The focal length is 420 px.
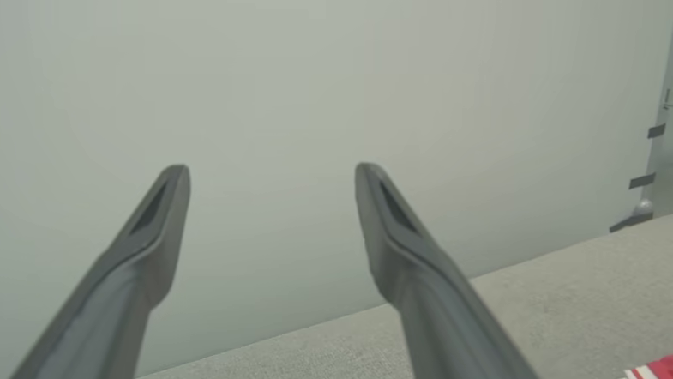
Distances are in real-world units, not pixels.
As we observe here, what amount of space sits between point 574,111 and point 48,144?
76.3 centimetres

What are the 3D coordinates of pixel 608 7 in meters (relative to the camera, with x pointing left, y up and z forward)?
(-0.397, 0.270, 0.664)

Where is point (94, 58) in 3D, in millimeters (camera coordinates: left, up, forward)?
(265, 144, 410)

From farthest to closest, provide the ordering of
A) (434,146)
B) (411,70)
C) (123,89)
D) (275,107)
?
(434,146), (411,70), (275,107), (123,89)

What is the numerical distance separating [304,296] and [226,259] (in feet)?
0.473

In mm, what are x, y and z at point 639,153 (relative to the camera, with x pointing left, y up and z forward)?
(-523, 67, 825)

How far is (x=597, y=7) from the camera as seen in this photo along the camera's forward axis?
25.86 inches

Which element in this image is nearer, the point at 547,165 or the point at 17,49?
the point at 17,49

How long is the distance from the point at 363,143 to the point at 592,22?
391mm

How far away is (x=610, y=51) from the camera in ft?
2.300

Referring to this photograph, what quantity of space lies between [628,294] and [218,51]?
0.478 meters

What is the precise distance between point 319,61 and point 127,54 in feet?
0.761

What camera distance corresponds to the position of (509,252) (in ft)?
2.599

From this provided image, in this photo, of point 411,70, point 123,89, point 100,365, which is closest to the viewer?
point 100,365

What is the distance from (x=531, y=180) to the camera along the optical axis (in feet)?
2.439

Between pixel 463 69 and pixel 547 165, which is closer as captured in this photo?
pixel 463 69

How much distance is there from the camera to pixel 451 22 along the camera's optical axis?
571 millimetres

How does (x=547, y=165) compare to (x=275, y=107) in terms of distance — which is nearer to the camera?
(x=275, y=107)

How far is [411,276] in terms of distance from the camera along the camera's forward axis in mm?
79

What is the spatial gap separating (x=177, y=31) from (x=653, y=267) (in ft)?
1.833

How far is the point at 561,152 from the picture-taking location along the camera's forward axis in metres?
0.745

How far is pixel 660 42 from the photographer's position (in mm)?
736

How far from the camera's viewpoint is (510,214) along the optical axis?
2.482ft
